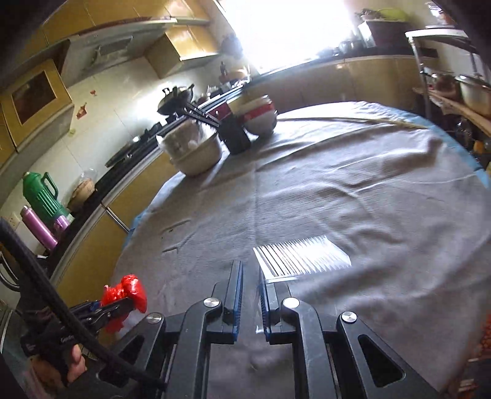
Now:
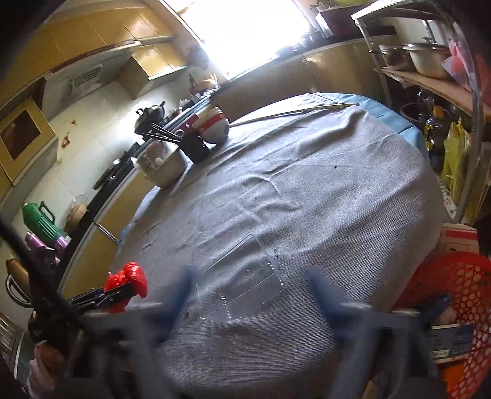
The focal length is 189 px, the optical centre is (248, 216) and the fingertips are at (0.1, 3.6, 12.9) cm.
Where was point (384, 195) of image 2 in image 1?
[479, 242]
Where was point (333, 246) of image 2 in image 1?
[445, 294]
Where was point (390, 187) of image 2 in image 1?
[481, 235]
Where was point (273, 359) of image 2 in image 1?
out of view
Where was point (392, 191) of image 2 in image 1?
[483, 239]
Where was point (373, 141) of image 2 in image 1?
[458, 178]
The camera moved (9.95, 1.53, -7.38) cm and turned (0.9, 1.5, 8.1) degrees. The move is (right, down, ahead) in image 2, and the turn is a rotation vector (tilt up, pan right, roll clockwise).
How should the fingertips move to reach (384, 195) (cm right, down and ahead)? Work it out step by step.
Same point in image 1: (479, 242)
Lens distortion: too large to triangulate
Depth ≈ 15.9 cm
Right of the camera ≈ 14.1 cm
Down from the camera ≈ -2.2 cm
Offset = (right, down, depth) - fingertips = (14.1, -2.2, 15.9) - (0.1, 3.6, 12.9) = (14.0, -5.8, 3.0) cm
Between the fingers? no
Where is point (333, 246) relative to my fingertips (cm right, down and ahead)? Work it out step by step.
Same point in image 1: (445, 294)
Lens distortion: too large to triangulate
Depth ≈ 16.4 cm
Right of the camera ≈ 8.0 cm
Down from the camera ≈ 2.9 cm
Offset = (right, down, depth) - fingertips = (8.0, 2.9, 16.4) - (0.1, 3.6, 12.9) = (7.9, -0.7, 3.5) cm
Between the fingers? no
